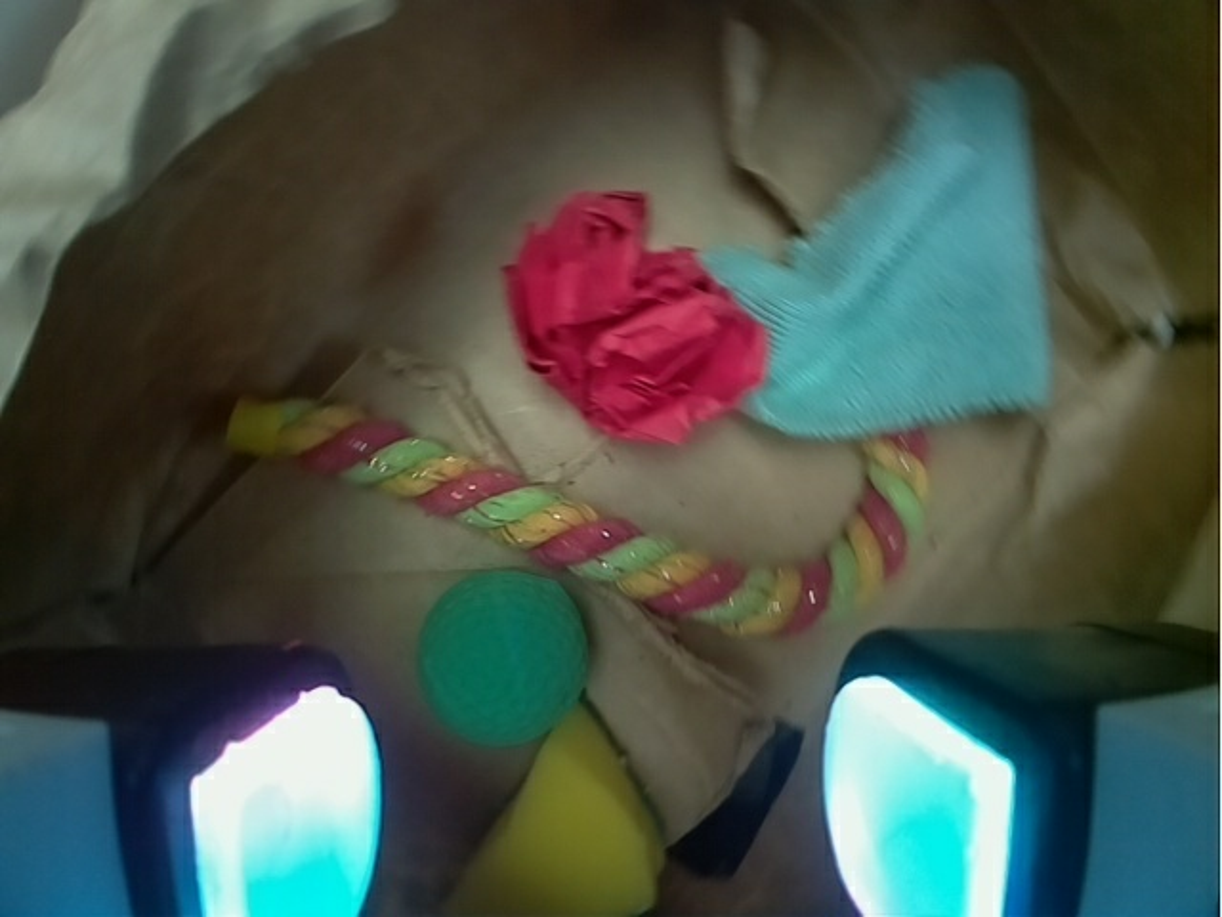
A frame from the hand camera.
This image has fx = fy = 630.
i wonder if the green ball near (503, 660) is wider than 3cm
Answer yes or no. Yes.
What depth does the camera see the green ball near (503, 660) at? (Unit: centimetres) 15.3cm.
